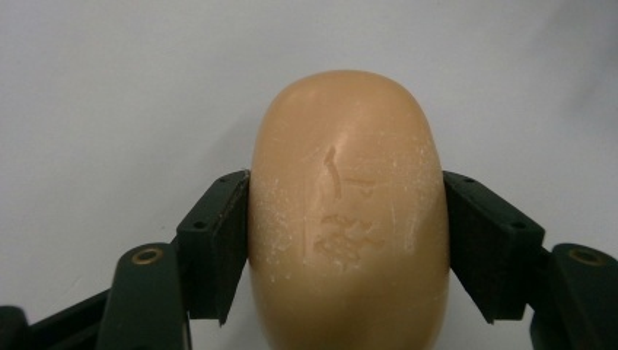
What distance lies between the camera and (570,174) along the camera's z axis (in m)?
0.140

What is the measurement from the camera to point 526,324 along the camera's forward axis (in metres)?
0.109

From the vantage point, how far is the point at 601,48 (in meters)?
0.166

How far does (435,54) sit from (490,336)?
13.3cm

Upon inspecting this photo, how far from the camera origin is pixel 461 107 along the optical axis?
154mm

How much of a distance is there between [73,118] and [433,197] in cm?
17.2

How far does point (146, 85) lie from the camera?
163 millimetres

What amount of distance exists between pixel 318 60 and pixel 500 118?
0.095m

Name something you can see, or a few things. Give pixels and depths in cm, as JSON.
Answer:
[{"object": "white sheet", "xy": [110, 88], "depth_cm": 16.4}, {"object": "soap", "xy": [349, 212], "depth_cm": 7.4}]

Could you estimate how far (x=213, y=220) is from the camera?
70 millimetres

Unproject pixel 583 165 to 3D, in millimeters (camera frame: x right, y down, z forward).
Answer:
(124, -4, 142)

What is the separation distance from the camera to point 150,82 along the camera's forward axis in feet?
0.539

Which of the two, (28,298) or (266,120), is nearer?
(266,120)

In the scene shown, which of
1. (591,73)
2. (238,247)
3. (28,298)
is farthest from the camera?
(591,73)

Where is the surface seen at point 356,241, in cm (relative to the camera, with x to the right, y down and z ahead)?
(1.1, 1.5, 7.3)

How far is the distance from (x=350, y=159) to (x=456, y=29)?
0.141 m

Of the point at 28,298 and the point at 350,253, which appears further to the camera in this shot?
the point at 28,298

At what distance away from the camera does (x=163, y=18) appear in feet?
0.593
